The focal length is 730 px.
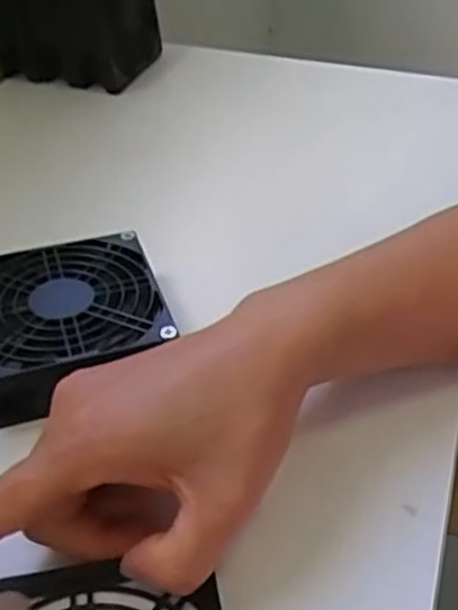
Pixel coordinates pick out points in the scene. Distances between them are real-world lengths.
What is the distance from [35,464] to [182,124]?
0.39 m

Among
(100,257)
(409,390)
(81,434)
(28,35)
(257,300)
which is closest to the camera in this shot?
(81,434)

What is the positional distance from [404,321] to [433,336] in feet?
0.06

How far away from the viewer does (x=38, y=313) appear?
340 mm

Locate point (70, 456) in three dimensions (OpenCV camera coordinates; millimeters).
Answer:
(-52, 49, 236)

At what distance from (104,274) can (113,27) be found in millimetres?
293

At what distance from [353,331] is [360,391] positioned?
55 mm

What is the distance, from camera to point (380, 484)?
0.30 metres

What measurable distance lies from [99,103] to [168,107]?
0.06 m

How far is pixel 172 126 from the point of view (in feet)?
1.91

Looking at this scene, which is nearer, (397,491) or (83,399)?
(83,399)

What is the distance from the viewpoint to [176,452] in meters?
0.24

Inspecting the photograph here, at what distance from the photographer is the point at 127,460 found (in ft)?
0.79

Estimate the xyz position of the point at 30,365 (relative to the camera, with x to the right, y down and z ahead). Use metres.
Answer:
(-0.085, 0.026, 0.314)

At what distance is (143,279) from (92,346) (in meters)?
0.05

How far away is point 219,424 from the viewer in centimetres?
24.9

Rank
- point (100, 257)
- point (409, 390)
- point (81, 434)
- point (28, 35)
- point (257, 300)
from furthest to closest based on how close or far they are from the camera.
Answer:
point (28, 35)
point (100, 257)
point (409, 390)
point (257, 300)
point (81, 434)

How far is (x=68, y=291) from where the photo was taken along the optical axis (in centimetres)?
35.3

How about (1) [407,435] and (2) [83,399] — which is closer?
(2) [83,399]

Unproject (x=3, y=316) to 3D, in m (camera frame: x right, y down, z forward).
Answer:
(-0.104, 0.006, 0.341)

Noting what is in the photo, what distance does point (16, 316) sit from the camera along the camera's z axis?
0.34m

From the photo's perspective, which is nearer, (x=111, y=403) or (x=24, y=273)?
(x=111, y=403)

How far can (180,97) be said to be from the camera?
1.910ft
